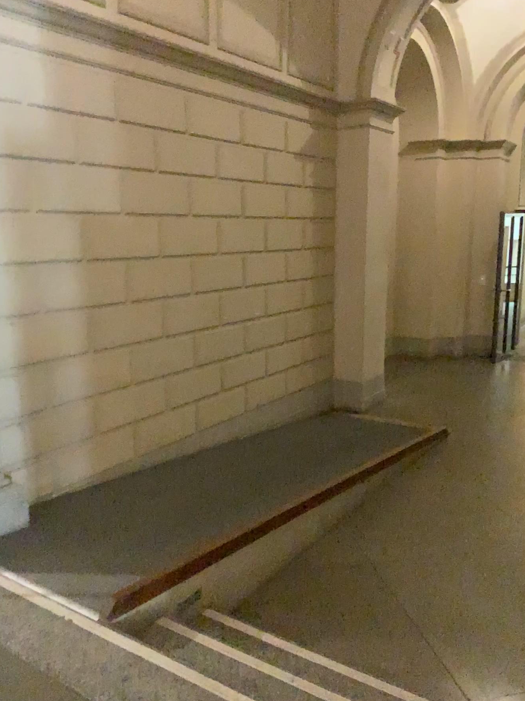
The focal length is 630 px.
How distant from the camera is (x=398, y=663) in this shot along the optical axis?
2.82 metres

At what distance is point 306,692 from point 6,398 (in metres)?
2.13

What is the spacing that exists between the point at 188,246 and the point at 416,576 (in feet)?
8.83

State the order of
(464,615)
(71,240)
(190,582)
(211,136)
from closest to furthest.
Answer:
(190,582), (464,615), (71,240), (211,136)

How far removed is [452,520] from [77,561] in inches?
97.7

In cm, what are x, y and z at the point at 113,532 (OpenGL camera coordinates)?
(-79, -96, -334)

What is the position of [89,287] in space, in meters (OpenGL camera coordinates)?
(-1.06, 0.38, -3.90)

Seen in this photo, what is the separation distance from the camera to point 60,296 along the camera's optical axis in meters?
3.72

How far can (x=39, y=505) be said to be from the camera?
3.70m

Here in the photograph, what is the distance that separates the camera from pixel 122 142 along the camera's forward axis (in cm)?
404

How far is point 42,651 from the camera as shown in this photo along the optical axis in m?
2.32

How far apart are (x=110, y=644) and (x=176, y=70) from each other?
3.62 m

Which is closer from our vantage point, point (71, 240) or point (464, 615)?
point (464, 615)

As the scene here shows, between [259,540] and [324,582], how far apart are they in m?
0.45

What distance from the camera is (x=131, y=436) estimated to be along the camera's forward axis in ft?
14.2

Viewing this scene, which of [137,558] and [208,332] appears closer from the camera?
[137,558]

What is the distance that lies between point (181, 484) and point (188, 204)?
198cm

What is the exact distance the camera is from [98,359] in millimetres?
4014

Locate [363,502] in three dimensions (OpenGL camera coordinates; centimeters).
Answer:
(71, -107, -447)

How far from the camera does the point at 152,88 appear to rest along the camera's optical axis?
421cm

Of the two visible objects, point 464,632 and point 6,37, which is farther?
point 6,37

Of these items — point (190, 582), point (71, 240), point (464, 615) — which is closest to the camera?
point (190, 582)

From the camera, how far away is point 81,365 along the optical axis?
3.90 metres
